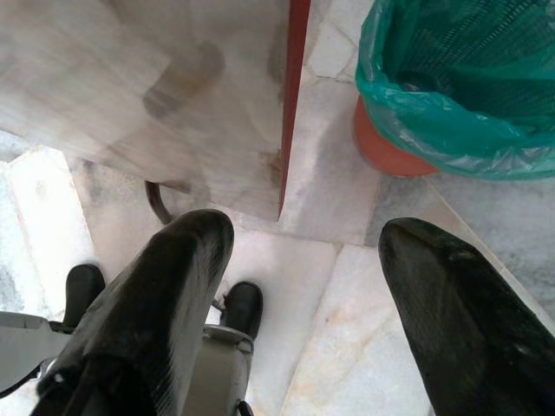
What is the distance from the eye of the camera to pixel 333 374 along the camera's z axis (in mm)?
620

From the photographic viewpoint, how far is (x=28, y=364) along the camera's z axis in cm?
41.4

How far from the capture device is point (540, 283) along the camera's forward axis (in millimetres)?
627

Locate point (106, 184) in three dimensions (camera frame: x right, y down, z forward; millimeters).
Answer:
(-322, -42, 662)

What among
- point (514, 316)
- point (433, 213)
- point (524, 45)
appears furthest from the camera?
point (433, 213)

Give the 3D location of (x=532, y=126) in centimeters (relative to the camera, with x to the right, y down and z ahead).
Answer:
(30.7, -9.6, 41.5)

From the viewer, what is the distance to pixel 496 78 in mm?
487

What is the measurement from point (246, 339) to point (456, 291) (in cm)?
32.4

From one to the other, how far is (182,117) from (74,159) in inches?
24.52

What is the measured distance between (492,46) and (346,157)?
27.5 cm

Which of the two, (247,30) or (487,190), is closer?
(247,30)

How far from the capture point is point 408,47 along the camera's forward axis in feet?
1.718

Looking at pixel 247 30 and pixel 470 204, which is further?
pixel 470 204

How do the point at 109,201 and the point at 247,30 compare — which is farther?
the point at 109,201

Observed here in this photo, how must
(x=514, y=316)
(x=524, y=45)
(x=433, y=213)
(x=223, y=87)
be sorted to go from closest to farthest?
1. (x=514, y=316)
2. (x=223, y=87)
3. (x=524, y=45)
4. (x=433, y=213)

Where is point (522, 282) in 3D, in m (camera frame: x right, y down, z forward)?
(0.447, 0.137, 0.627)

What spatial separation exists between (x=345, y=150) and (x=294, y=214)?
154mm

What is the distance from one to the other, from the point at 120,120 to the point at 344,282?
1.712ft

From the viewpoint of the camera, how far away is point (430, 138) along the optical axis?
0.385 meters

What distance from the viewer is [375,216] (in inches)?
25.23

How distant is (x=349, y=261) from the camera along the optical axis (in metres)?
0.635

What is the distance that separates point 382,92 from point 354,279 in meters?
0.361

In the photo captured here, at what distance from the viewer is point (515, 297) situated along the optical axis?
62 mm
